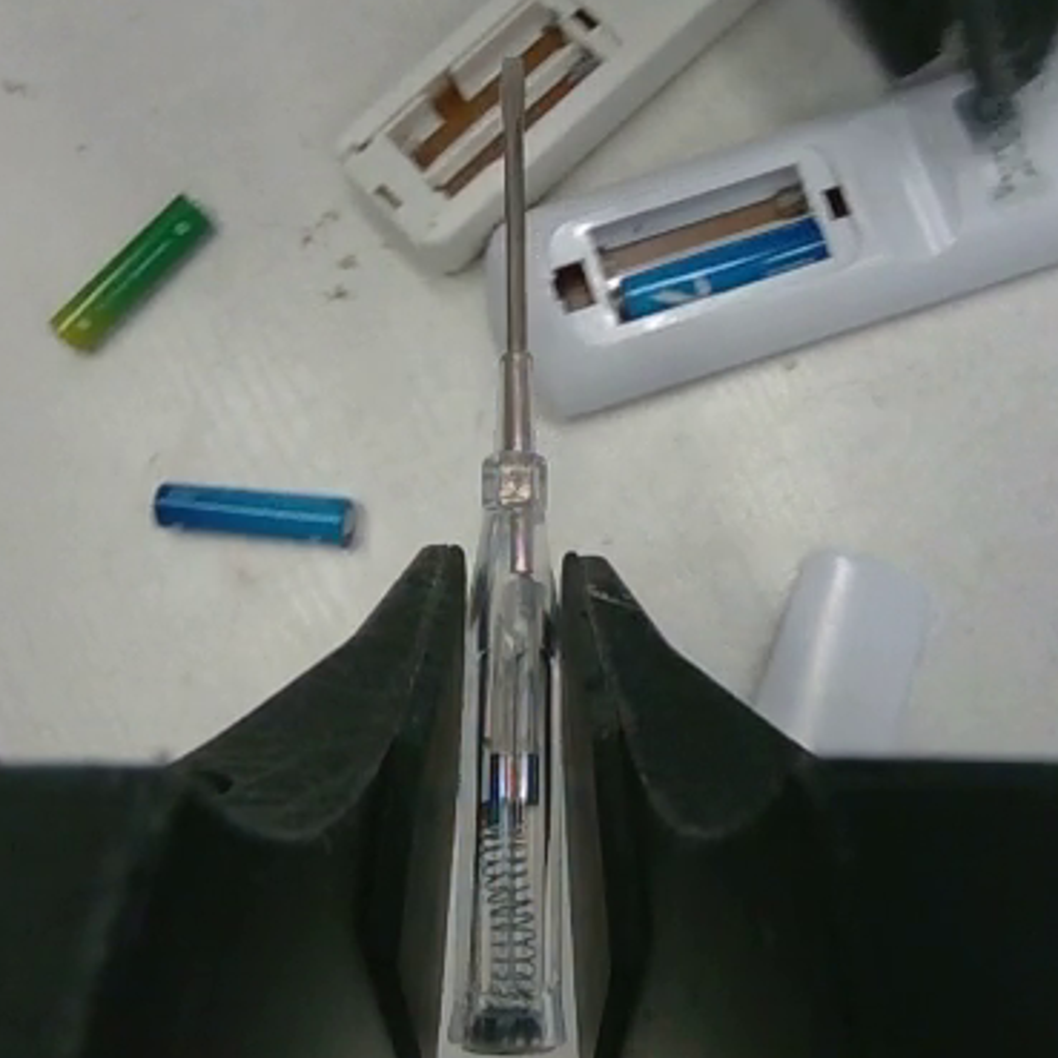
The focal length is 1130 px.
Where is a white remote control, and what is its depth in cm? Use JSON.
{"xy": [881, 227], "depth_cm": 22.8}
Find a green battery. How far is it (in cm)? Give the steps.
Location: (136, 270)
Opposite edges: (65, 343), (201, 207)
Size in pixels = sqrt((201 - 65)^2 + (343 - 207)^2) = 192 px
Actual size: about 4.3 cm
Distance from the camera = focal length * actual size / size in pixels = 1130 * 4.3 / 192 = 25.3 cm
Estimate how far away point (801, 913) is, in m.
0.04
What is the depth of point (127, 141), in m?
0.27
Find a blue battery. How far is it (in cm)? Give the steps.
Location: (256, 514)
Opposite edges: (152, 501), (358, 524)
Size in pixels = sqrt((358 - 152)^2 + (524 - 501)^2) = 207 px
Actual size: about 4.6 cm
Distance from the camera = focal length * actual size / size in pixels = 1130 * 4.6 / 207 = 25.1 cm
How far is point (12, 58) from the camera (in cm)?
27.8
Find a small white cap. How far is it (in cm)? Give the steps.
Location: (841, 626)
Opposite edges: (775, 637), (913, 676)
Size in pixels = sqrt((913 - 775)^2 + (676 - 637)^2) = 143 px
Actual size: about 2.9 cm
Distance from the camera = focal length * actual size / size in pixels = 1130 * 2.9 / 143 = 22.9 cm
